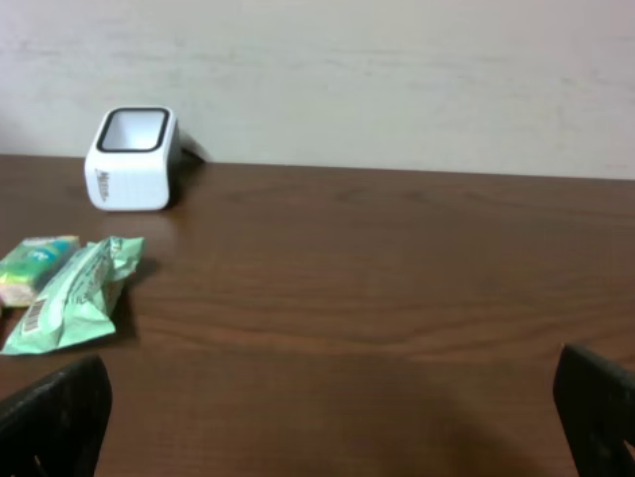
(1) depth from camera for the green packet at x=66, y=317
[a] 0.572m
[b] 0.155m
[c] 0.298m
Solution: c
(2) wondering how long the green packet at x=66, y=317 is
[a] 0.056m
[b] 0.106m
[c] 0.029m
Solution: b
